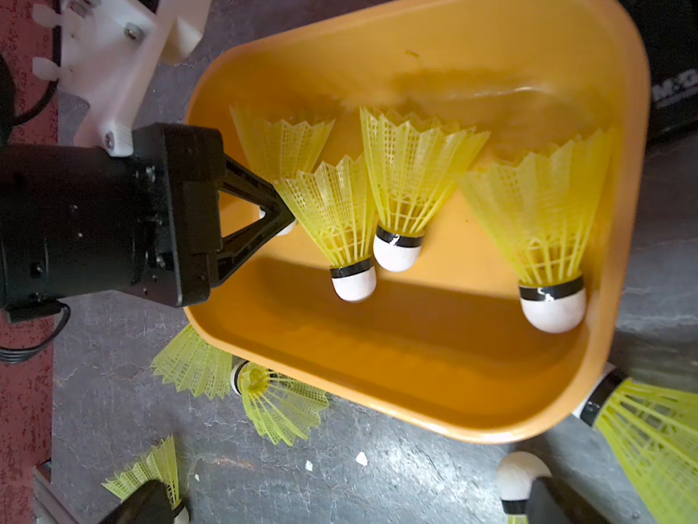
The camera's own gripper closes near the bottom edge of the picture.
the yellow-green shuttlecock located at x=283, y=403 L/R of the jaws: left
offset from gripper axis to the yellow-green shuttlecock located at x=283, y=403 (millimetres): 47 to the left; 107 down
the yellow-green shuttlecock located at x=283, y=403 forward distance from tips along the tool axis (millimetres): 149
